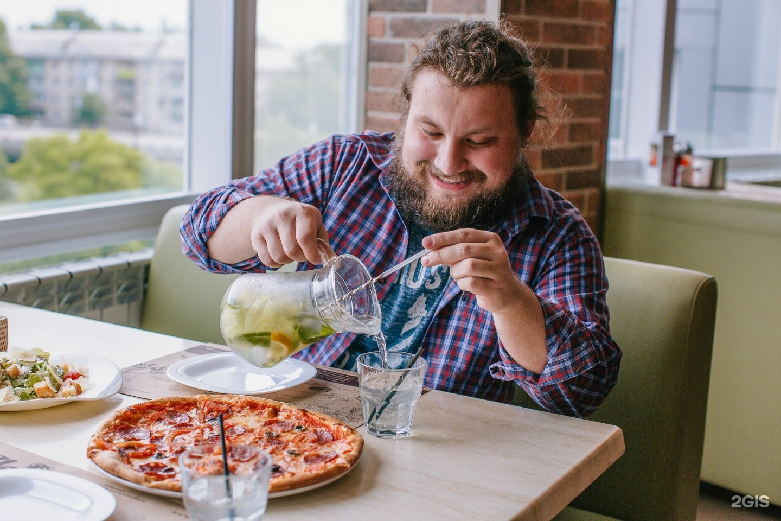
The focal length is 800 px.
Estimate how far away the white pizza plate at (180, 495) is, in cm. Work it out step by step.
Edge pixels: (89, 468), (353, 468)
Actual size: about 29.6 cm
Size in the image = 353 - 89 = 264 px
Distance from the camera = focal length * actual size / size in the image = 800 * 29.6 / 264 = 89.7 cm
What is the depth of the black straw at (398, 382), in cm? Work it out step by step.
Edge pixels: (421, 347), (369, 423)
Actual size: about 12.6 cm
Size in the image = sqrt((421 - 369)^2 + (423 - 347)^2) = 92 px
Distance from the camera = focal length * actual size / size in the image = 800 * 12.6 / 92 = 109.6 cm
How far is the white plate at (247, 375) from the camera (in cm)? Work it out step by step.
Edge pixels: (167, 369), (312, 378)
Actual size: about 24.0 cm
Size in the image = sqrt((312 - 167)^2 + (378 - 369)^2) = 145 px
Distance from the camera = focal length * actual size / size in the image = 800 * 24.0 / 145 = 132.4 cm
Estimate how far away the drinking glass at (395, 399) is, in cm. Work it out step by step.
Edge pixels: (389, 350), (389, 437)
Actual size: about 12.1 cm
Size in the image = 437 - 350 = 87 px
Distance from the camera = focal length * actual size / size in the image = 800 * 12.1 / 87 = 111.3 cm
